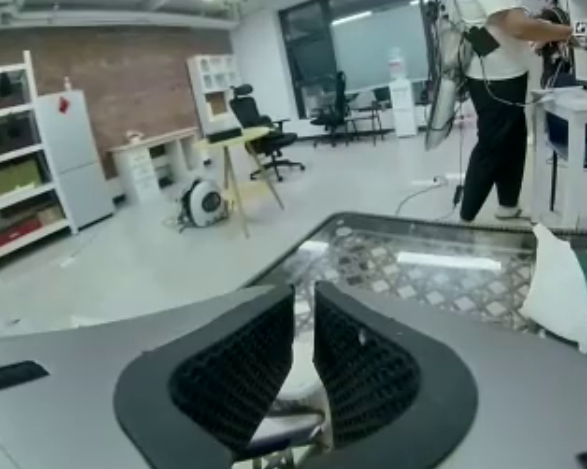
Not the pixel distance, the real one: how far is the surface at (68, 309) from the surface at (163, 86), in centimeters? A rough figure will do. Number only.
355
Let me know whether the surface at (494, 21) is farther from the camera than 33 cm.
yes
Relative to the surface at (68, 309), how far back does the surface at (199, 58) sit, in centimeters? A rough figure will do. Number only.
234
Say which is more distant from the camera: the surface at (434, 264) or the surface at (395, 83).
surface at (395, 83)
